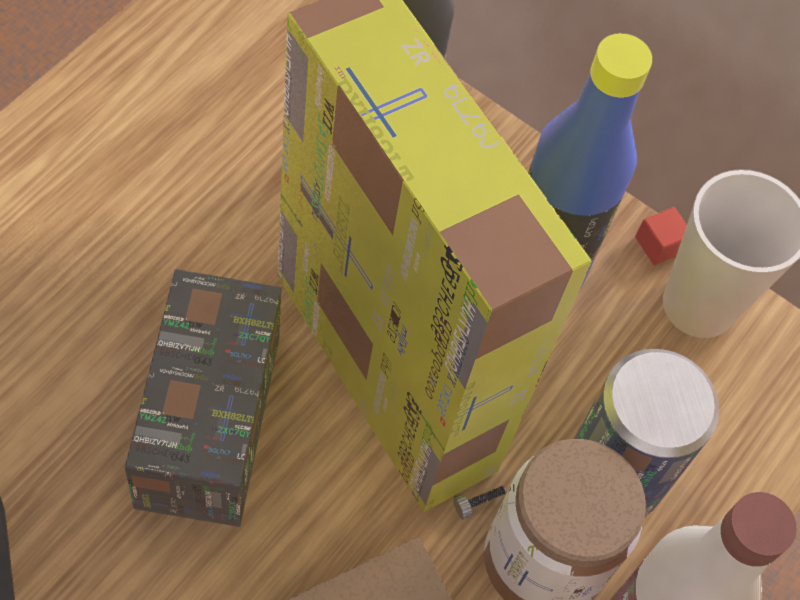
distance the can near (654, 417) to the cup near (744, 235) (m): 0.196
distance the spot at (654, 71) to the jar near (565, 523) (m): 0.739
distance the spot at (577, 480) to the bottle near (594, 143) (m): 0.191
